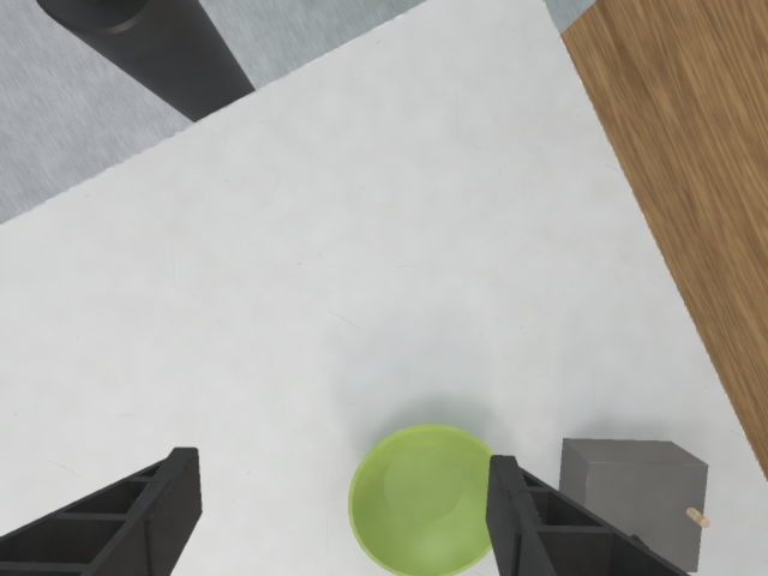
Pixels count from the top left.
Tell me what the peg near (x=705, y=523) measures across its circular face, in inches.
0.3 inches.
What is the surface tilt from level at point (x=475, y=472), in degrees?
43 deg.
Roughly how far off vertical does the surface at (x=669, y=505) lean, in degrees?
90 deg.
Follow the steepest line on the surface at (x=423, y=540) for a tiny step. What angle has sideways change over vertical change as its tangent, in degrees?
47 deg.
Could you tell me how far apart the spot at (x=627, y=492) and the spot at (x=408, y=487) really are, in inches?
6.1 inches.
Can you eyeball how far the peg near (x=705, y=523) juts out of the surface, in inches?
0.6 inches.
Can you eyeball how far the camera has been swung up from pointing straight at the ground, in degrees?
6 deg.
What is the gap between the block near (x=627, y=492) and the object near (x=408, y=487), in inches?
1.9 inches.
